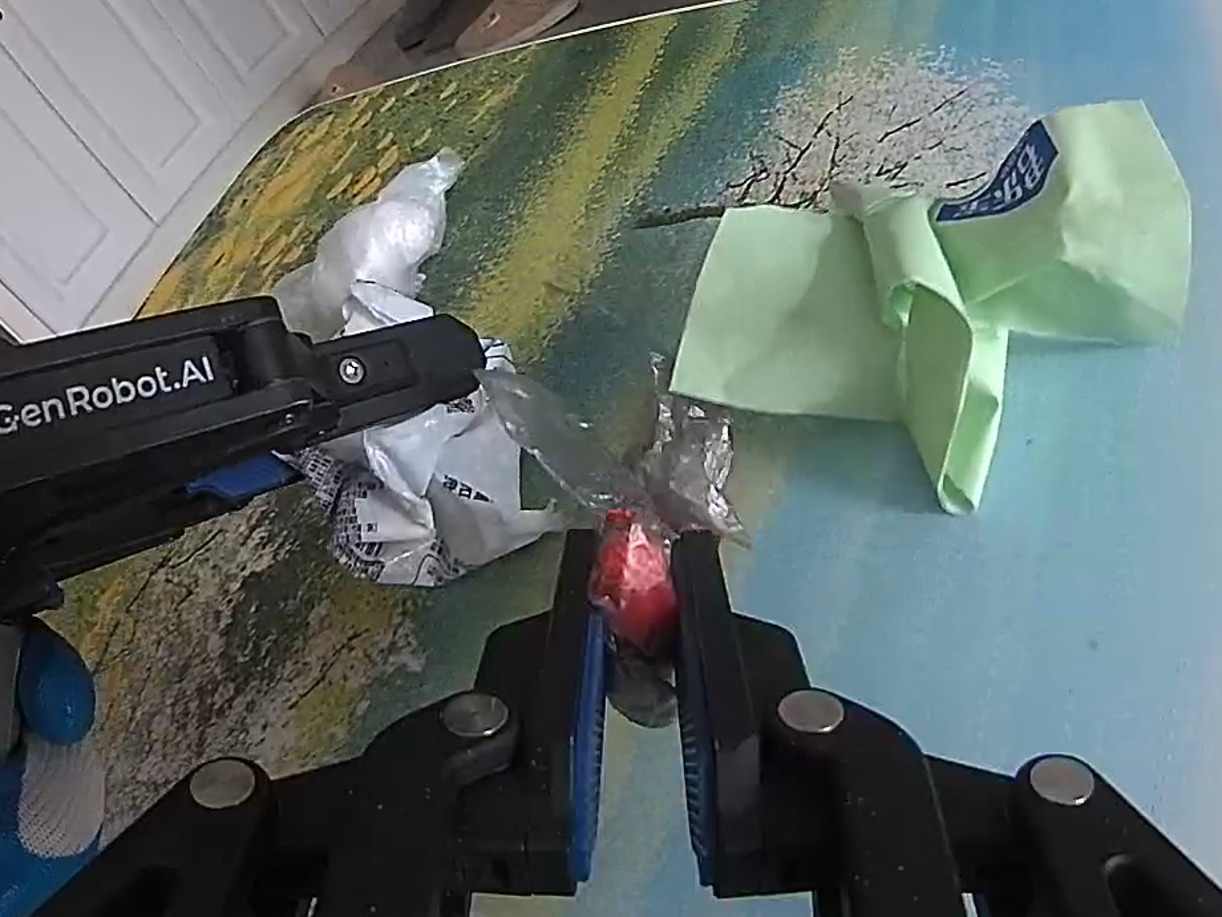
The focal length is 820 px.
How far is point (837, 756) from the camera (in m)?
0.072
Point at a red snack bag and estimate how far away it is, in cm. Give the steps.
Position in the image: (630, 584)
Edges: (632, 510), (632, 645)
Span in pixels = 645 − 510 = 135 px
True span ≈ 1.9 cm
Depth = focal length × true span / span in pixels = 820 × 1.9 / 135 = 11.5 cm
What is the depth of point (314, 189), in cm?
38.2
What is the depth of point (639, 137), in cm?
27.6
